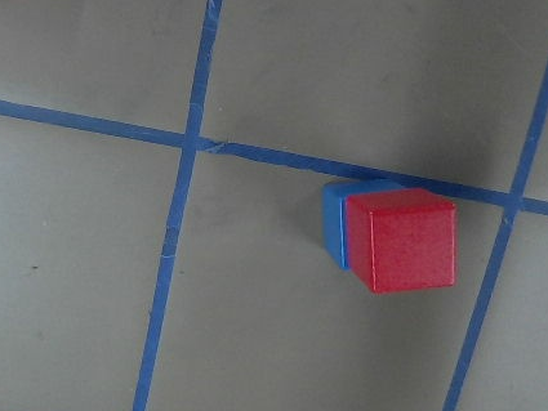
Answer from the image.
In this gripper camera view, is the red block @ 402,228 too wide to fit between fingers that open to 0.029 m? True or false?
true

i want the blue block @ 337,192 where the red block @ 402,228 is. how far left/right, up/down and forward/back in camera terms? In meters, please.
right 0.022 m / down 0.023 m / back 0.065 m

